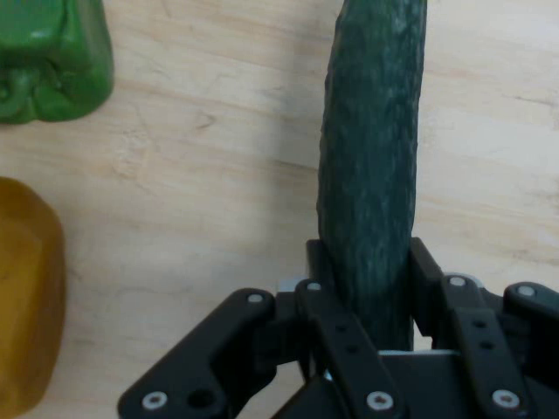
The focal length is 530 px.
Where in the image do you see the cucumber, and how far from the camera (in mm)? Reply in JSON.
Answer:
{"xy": [371, 167], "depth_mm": 172}

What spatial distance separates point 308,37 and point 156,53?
0.077 meters

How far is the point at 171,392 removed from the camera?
0.104 meters

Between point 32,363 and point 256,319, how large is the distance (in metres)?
0.097

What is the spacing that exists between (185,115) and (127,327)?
0.100 metres

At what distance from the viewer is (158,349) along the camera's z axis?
22.3 centimetres

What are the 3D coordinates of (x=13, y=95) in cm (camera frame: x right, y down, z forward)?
(-10.7, -4.5, 21.3)

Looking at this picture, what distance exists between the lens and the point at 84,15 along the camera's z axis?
20.6cm

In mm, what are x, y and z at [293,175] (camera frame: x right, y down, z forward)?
(7, -16, 251)

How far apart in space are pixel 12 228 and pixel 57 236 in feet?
0.054

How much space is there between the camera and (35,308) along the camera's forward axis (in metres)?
0.178

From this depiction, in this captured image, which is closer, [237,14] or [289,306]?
[289,306]

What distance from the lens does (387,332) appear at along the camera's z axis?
16.9 centimetres

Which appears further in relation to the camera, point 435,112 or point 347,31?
point 435,112

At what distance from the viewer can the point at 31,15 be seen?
7.56 inches

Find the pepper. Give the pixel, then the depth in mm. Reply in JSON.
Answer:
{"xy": [49, 57], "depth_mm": 199}

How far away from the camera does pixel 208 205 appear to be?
0.242 metres

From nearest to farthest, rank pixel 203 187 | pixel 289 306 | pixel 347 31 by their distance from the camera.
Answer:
1. pixel 289 306
2. pixel 347 31
3. pixel 203 187

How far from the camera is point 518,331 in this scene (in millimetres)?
143
